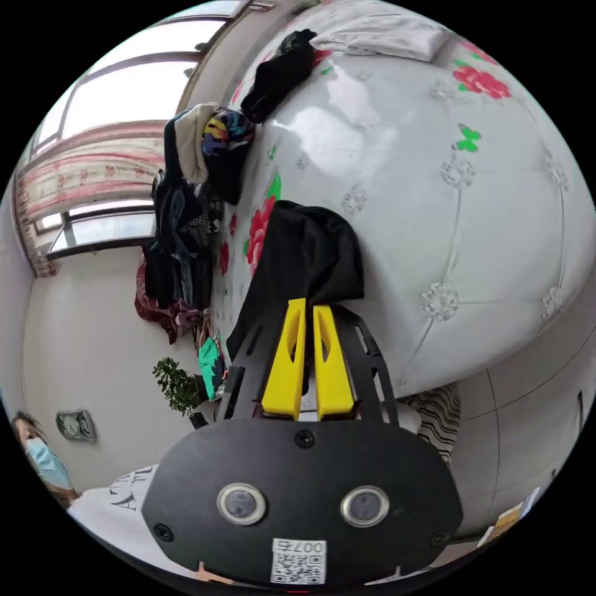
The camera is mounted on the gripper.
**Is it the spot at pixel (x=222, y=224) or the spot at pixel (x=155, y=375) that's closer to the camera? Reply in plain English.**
When the spot at pixel (x=222, y=224) and the spot at pixel (x=155, y=375) are compared by distance to the camera, the closer is the spot at pixel (x=222, y=224).

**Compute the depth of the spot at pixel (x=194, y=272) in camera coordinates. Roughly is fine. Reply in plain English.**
The spot at pixel (x=194, y=272) lies at roughly 83 cm from the camera.

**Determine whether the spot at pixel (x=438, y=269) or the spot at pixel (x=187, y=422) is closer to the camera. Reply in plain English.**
Comparing the spot at pixel (x=438, y=269) with the spot at pixel (x=187, y=422), the nearer to the camera is the spot at pixel (x=438, y=269).

